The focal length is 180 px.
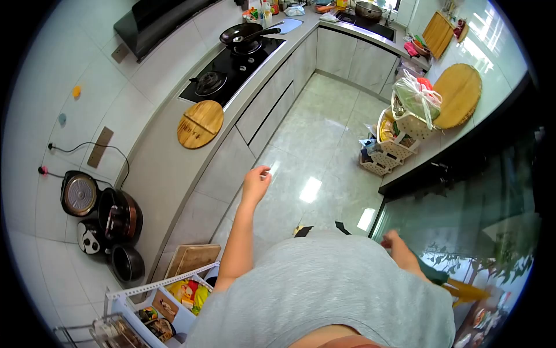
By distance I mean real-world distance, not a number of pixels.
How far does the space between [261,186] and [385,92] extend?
1.78m

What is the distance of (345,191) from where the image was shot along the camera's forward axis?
4.735 feet

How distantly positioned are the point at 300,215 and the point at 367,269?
4.085 feet

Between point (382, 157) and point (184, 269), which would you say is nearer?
point (184, 269)

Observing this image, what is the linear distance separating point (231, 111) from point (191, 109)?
249mm

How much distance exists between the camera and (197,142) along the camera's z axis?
85.8 cm

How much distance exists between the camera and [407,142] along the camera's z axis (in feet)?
3.24

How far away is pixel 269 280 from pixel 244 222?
214 mm

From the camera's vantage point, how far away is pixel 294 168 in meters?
1.56

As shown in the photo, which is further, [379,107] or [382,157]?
[379,107]

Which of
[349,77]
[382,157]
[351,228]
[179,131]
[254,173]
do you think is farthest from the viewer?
[349,77]

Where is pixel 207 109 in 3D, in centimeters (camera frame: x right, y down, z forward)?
(-37.9, -35.1, 90.3)

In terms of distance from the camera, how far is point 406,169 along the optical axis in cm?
108.2

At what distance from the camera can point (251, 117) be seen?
1.10 m

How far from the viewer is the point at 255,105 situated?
41.85 inches

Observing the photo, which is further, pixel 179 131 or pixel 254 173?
pixel 179 131

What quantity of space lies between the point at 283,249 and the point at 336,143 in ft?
4.83

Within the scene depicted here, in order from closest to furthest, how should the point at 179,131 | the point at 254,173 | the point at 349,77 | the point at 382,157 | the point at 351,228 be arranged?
the point at 254,173 < the point at 179,131 < the point at 382,157 < the point at 351,228 < the point at 349,77

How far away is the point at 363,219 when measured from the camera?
3.21 m

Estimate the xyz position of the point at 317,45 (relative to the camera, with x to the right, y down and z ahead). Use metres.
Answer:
(0.437, -1.314, 1.456)

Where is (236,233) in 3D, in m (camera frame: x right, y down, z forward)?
(-0.096, 0.153, 0.425)

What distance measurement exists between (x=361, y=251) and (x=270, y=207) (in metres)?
1.24

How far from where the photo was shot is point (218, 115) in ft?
2.91
